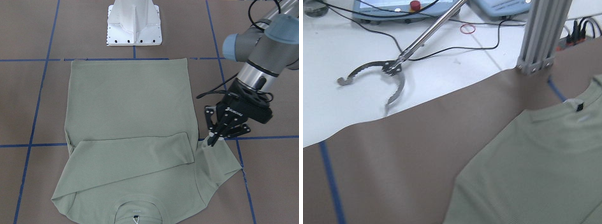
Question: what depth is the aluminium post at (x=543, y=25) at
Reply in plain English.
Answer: The camera is separated from the aluminium post at (x=543, y=25) by 48.7 centimetres.

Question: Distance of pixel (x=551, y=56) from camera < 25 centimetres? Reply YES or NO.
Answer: NO.

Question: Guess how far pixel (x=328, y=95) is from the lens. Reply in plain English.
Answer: From where the picture was taken, pixel (x=328, y=95) is about 68.6 centimetres away.

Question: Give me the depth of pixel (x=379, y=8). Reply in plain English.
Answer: The range from the camera to pixel (x=379, y=8) is 85.6 centimetres.

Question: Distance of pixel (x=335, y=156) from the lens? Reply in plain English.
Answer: In camera coordinates, pixel (x=335, y=156) has a depth of 46.1 centimetres.

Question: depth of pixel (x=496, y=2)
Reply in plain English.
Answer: From the viewpoint of this photo, pixel (x=496, y=2) is 85.6 centimetres away.

